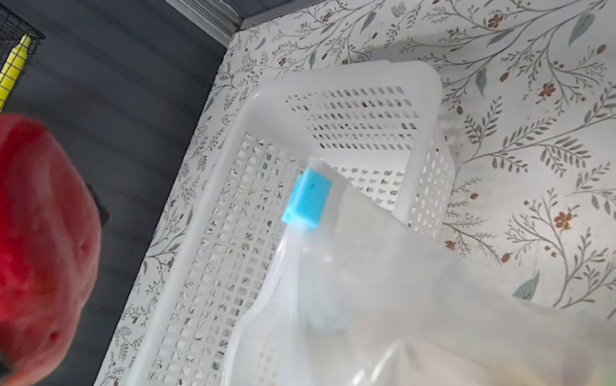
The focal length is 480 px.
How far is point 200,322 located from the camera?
1.708 ft

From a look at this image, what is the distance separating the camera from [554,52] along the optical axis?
397 millimetres

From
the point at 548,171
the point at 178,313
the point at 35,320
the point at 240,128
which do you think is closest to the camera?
the point at 35,320

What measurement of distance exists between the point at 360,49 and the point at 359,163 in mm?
165

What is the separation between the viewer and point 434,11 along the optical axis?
20.80 inches

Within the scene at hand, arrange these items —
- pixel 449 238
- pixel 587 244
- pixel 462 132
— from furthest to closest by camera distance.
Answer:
pixel 462 132, pixel 449 238, pixel 587 244

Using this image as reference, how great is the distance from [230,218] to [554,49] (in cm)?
36.1

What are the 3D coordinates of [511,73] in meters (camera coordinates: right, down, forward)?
(0.190, -0.105, 0.422)

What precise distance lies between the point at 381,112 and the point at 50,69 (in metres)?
0.552

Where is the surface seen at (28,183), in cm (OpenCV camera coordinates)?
(-6.5, -0.3, 12.4)

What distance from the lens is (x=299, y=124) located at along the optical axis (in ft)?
1.747

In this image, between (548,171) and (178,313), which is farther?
(178,313)

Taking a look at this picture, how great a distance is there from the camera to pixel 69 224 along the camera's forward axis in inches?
5.27

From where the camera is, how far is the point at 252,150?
1.806 ft

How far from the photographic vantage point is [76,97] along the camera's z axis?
0.774 meters

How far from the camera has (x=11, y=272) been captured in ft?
0.394

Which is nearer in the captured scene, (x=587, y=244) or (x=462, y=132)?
(x=587, y=244)

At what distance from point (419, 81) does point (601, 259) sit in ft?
0.585

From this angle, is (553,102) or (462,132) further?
(462,132)

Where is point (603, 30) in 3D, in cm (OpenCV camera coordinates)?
(24.9, -12.8, 36.9)

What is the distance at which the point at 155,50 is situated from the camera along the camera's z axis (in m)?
0.845

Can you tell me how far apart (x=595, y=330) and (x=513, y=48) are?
25.3 centimetres

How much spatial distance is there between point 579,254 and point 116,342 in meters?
0.656
